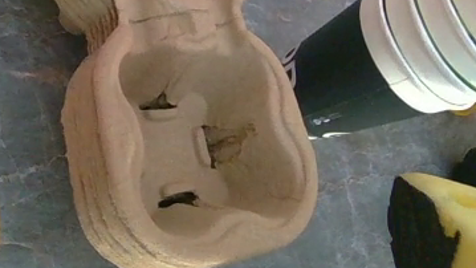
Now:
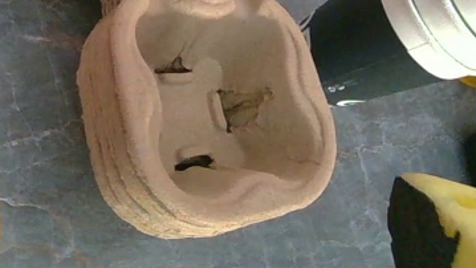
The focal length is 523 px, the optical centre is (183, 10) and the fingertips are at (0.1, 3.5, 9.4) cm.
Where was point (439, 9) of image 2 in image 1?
[419, 46]
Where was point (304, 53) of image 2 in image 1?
[286, 89]
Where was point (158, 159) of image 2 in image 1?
[139, 199]
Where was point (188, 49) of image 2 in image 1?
[173, 86]
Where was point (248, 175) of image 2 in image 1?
[230, 214]
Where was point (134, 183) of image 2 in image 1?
[115, 224]
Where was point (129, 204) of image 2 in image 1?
[111, 244]
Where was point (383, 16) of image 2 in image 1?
[366, 51]
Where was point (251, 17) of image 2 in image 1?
[234, 54]
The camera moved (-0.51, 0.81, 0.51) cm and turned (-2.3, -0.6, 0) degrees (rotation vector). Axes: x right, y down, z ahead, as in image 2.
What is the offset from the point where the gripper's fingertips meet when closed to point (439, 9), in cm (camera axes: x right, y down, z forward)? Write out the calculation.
Match in image 1: (419, 46)
Lens distortion: small
With the camera's turn undone = (419, 46) rotated by (2.3, 0.6, 0) degrees = (425, 25)
Shift in y = 25 - 9 = 16 px
Pixels from centre = 25 - 10 = 15 px
Depth = (focal length * move down - pixels from centre * move ahead) / shift = (523 * 0.81 - 15 * 0.51) / 16 = (423.63 - 7.65) / 16 = 415.98 / 16 = 26.0 cm
Right of the camera = (x - centre x) * depth / focal length = (439 - 183) * 26.0 / 523 = 12.7 cm
Down from the camera = (y - centre y) * depth / focal length = (9 - 10) * 26.0 / 523 = 0.0 cm
From the fingertips = (right, down, depth) - fingertips = (12.7, 0.0, 26.0) - (0.1, 3.5, 9.4) = (12.6, -3.5, 16.6) cm
If I closed now, would that point be between the fingertips? no
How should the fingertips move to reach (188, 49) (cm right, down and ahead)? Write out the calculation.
Match in image 1: (173, 86)
Lens distortion: small
With the camera's turn undone = (173, 86) rotated by (2.3, 0.6, 0) degrees = (179, 65)
Shift in y = 65 - 49 = 16 px
Pixels from centre = 65 - 10 = 55 px
Depth = (focal length * move down - pixels from centre * move ahead) / shift = (523 * 0.81 - 55 * 0.51) / 16 = (423.63 - 28.05) / 16 = 395.58 / 16 = 24.7 cm
Right of the camera = (x - centre x) * depth / focal length = (188 - 183) * 24.7 / 523 = 0.2 cm
Down from the camera = (y - centre y) * depth / focal length = (49 - 10) * 24.7 / 523 = 1.8 cm
From the fingertips = (right, down, depth) - fingertips = (0.2, 1.8, 24.7) - (0.1, 3.5, 9.4) = (0.1, -1.7, 15.3) cm
If I closed now, would that point be between the fingertips? no
